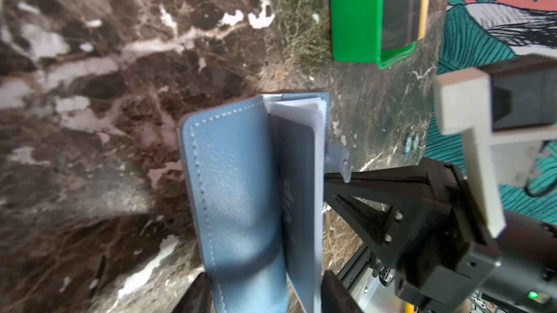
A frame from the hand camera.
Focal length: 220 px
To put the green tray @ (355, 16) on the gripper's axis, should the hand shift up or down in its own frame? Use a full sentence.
In the gripper's frame, pointing straight at the green tray @ (355, 16) requires the gripper to move up.
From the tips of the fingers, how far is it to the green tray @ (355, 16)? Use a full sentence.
Measured at the fingertips, my distance to the green tray @ (355, 16) is 17.0 centimetres.
